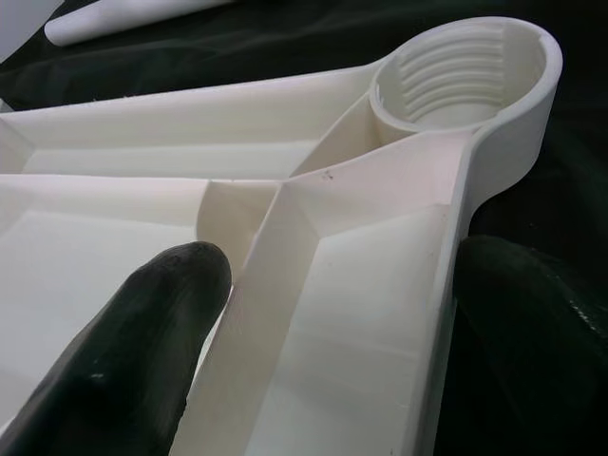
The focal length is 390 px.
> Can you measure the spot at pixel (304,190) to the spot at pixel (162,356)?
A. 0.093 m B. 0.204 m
A
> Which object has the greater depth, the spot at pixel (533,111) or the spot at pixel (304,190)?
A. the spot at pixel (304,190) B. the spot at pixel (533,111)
A
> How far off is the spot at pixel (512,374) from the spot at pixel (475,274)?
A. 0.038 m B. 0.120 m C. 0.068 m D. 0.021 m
D
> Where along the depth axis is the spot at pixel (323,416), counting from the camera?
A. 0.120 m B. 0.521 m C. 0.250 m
A
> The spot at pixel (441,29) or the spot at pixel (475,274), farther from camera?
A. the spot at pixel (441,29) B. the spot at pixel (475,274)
A
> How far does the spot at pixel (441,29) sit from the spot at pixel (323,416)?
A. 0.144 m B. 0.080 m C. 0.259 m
A
